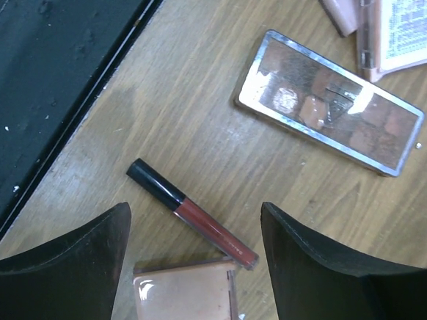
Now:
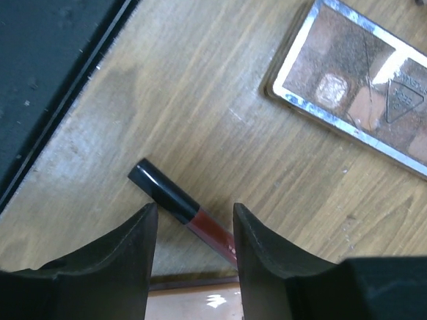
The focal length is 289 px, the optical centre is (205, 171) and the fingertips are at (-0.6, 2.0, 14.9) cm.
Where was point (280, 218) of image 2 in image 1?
[254, 204]
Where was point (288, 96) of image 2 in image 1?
[252, 104]
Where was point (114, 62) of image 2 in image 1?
[117, 83]
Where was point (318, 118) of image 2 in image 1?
[277, 120]
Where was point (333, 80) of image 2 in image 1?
[286, 92]
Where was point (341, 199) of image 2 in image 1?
[303, 186]
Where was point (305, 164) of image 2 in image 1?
[271, 159]
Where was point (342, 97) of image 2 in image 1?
[294, 105]
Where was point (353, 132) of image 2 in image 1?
[304, 130]
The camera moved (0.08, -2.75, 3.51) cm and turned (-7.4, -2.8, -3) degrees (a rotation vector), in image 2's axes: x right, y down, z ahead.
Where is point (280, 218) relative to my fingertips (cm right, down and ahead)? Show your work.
Match in image 1: (254, 204)
Lens distortion: small
With the camera's turn undone = (254, 204) rotated by (7.4, 2.8, 3) degrees = (267, 170)
Shift in y = 170 - 218 = -48 px
Pixels from centre = 170 - 171 = -1 px
Depth = (focal length * move down - pixels from centre * move ahead) / shift = (289 * (-2.75) - (-1) * 3.51) / (-48) = (-794.75 - (-3.51)) / (-48) = -791.24 / (-48) = 16.5 cm
Right of the camera = (x - centre x) * depth / focal length = (280 - 205) * 16.5 / 289 = 4.3 cm
Down from the camera = (y - centre y) * depth / focal length = (218 - 171) * 16.5 / 289 = 2.7 cm
From the fingertips = (right, down, depth) - fingertips = (4.3, 2.7, 16.5) - (-0.6, 2.0, 14.9) = (4.9, 0.7, 1.6) cm
Would closing now pinch that exact spot? maybe
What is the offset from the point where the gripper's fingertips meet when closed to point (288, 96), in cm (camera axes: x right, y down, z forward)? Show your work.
Match in image 1: (252, 104)
Lens distortion: small
With the camera's turn undone = (252, 104) rotated by (7.4, 2.8, 3) degrees = (273, 65)
Shift in y = 65 - 96 = -31 px
Pixels from centre = 65 - 171 = -106 px
Depth = (focal length * move down - pixels from centre * move ahead) / shift = (289 * (-2.75) - (-106) * 3.51) / (-31) = (-794.75 - (-372.06)) / (-31) = -422.69 / (-31) = 13.6 cm
Right of the camera = (x - centre x) * depth / focal length = (288 - 205) * 13.6 / 289 = 3.9 cm
Down from the camera = (y - centre y) * depth / focal length = (96 - 171) * 13.6 / 289 = -3.5 cm
From the fingertips = (right, down, depth) - fingertips = (3.9, -3.5, 13.6) - (-0.6, 2.0, 14.9) = (4.5, -5.5, -1.3) cm
Would closing now pinch that exact spot? no
